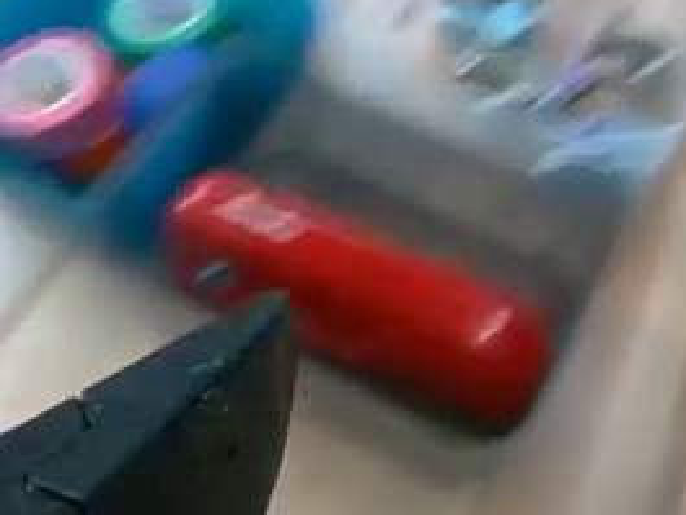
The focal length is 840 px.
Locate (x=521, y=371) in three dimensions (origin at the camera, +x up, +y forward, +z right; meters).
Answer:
(-0.044, 0.319, 0.069)

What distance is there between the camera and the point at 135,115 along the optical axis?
0.413 m

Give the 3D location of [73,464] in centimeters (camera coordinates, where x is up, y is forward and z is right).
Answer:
(-1.6, 6.8, -2.0)

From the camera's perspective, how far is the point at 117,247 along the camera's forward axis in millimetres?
411

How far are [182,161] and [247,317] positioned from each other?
309mm

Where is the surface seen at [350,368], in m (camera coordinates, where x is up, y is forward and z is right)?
(-0.046, 0.355, 0.004)

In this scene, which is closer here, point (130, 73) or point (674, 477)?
point (674, 477)

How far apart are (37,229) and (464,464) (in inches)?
9.46

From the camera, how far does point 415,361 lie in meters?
0.329

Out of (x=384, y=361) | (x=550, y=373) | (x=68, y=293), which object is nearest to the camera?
(x=384, y=361)

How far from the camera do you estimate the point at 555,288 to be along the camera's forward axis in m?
0.400

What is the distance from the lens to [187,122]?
15.14 inches

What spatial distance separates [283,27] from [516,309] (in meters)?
0.182

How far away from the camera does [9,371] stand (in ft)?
1.333

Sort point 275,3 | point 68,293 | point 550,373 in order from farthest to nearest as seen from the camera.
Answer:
1. point 275,3
2. point 68,293
3. point 550,373

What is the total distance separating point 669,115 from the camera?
0.444 meters

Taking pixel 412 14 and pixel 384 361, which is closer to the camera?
pixel 384 361

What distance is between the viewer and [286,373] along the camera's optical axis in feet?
0.351

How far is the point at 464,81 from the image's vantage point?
46.5 centimetres

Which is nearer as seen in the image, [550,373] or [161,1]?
[550,373]

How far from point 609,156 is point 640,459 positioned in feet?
0.487

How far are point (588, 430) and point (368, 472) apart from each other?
98 millimetres
